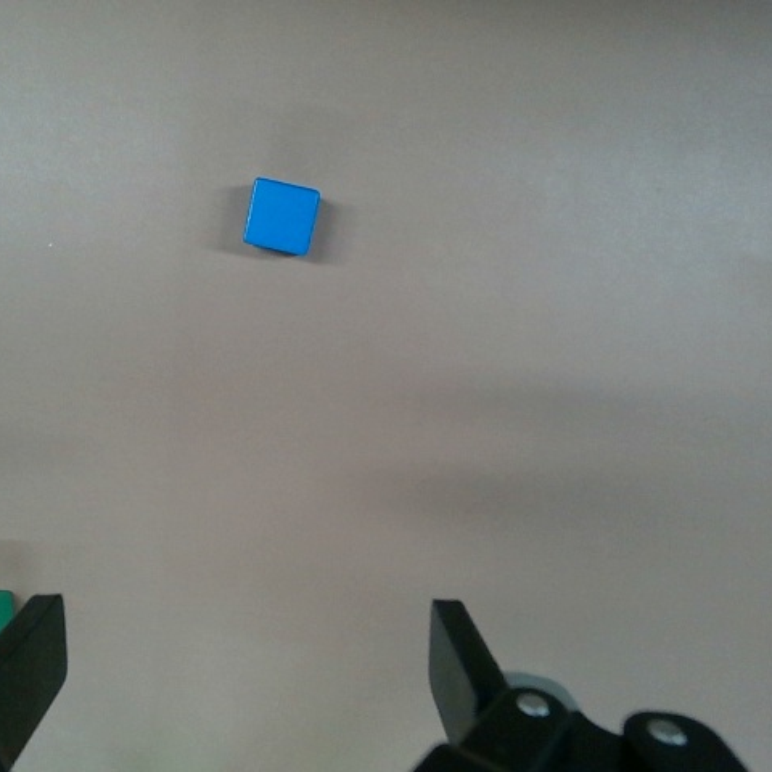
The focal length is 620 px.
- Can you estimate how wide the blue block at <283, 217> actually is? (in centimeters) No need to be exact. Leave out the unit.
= 5
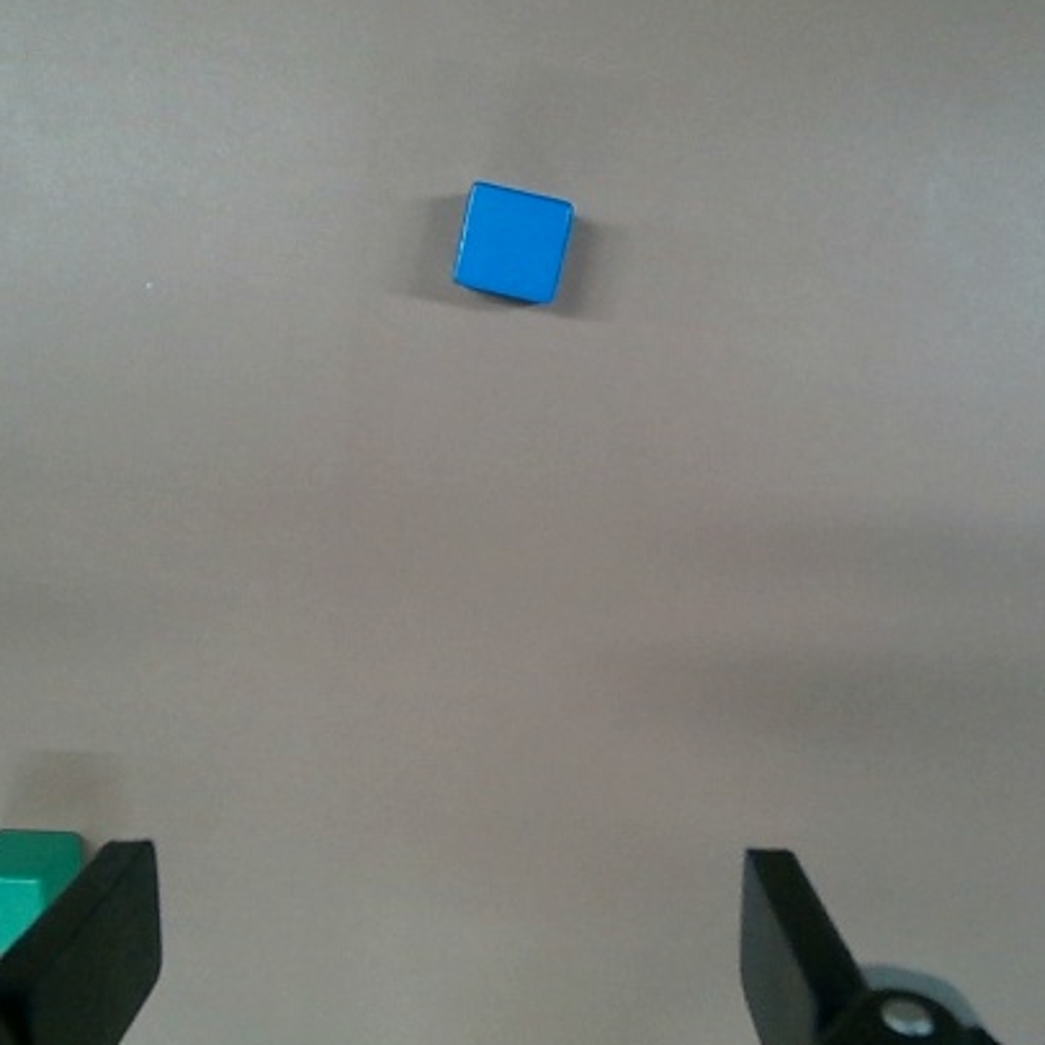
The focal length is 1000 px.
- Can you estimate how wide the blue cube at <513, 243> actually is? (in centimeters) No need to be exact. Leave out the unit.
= 5
